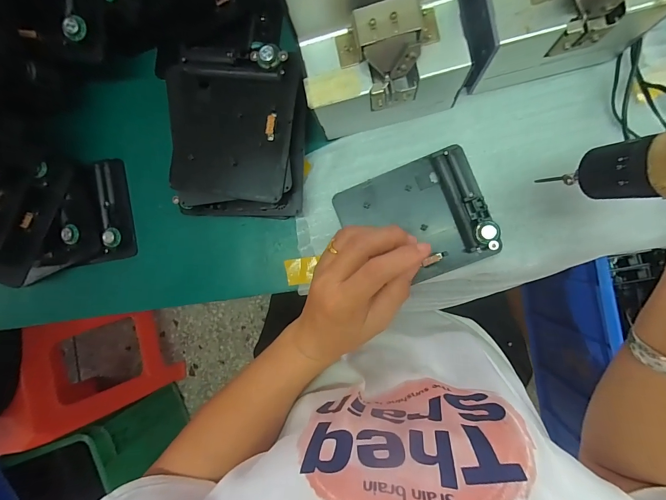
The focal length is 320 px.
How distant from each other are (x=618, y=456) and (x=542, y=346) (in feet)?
2.102

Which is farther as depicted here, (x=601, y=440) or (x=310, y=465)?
(x=601, y=440)

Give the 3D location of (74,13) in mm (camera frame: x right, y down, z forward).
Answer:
(-228, -208, 286)

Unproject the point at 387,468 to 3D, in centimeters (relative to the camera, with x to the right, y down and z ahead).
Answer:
(2.9, 11.6, 17.3)

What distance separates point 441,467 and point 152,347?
41.36 inches

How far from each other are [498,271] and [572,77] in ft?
0.625

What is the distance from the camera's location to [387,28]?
8.75 inches

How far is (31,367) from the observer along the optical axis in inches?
28.17

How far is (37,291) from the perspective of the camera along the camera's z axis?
37.9cm

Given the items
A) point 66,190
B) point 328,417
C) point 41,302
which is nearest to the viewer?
point 328,417

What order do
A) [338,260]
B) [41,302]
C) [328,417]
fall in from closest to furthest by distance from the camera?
1. [328,417]
2. [338,260]
3. [41,302]

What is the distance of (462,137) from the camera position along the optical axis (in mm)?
310

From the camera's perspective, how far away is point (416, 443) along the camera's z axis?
18.9 cm

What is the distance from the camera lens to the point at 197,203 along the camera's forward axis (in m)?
0.307

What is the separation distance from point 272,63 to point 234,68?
37mm

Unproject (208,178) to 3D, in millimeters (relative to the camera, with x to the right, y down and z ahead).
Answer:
(-115, -66, 299)

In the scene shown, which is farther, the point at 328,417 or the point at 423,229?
the point at 423,229

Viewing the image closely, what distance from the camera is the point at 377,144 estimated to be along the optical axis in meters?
0.322

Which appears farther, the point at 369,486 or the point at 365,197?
the point at 365,197

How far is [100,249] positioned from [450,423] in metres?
0.366

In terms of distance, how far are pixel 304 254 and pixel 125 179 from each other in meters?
0.216

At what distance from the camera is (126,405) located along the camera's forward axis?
92.1 centimetres

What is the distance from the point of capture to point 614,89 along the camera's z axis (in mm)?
290
